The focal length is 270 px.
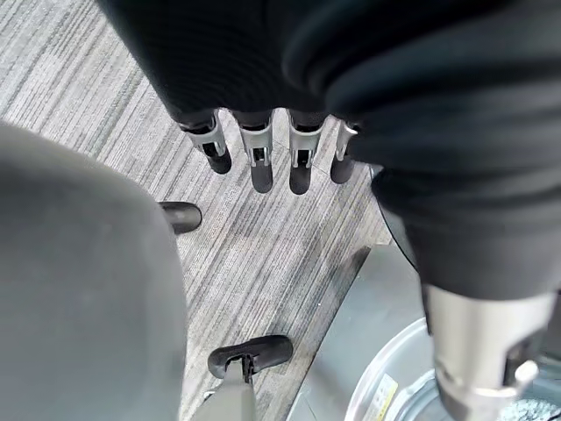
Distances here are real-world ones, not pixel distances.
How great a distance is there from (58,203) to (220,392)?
381 millimetres

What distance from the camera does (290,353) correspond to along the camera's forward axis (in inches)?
22.91

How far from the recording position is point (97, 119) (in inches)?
21.21

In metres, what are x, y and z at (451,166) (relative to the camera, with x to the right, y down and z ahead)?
(0.030, -0.011, 0.050)

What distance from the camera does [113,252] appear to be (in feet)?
0.464

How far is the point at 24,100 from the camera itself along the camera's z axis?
52.3 centimetres

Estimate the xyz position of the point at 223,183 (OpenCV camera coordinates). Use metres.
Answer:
(-0.128, -0.090, 0.574)

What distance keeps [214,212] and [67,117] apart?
12.98 inches

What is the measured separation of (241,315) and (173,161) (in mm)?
352

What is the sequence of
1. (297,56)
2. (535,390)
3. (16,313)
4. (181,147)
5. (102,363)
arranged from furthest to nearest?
(181,147), (535,390), (102,363), (16,313), (297,56)

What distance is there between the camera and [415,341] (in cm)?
38.4

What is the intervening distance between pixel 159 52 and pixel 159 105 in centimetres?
56.6

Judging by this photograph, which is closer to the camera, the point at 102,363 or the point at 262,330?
the point at 102,363

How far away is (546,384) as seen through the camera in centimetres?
26.0

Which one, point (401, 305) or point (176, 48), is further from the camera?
point (401, 305)

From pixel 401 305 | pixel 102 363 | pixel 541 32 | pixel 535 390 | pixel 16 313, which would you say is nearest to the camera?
pixel 541 32

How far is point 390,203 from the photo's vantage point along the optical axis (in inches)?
2.48

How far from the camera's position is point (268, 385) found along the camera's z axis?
615mm

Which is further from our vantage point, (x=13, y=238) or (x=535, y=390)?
(x=535, y=390)

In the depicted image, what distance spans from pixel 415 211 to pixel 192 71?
0.067 m

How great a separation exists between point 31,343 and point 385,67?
0.475ft

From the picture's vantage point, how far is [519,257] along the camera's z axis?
5.2cm

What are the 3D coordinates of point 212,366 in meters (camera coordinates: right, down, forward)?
(-0.150, 0.289, 0.572)
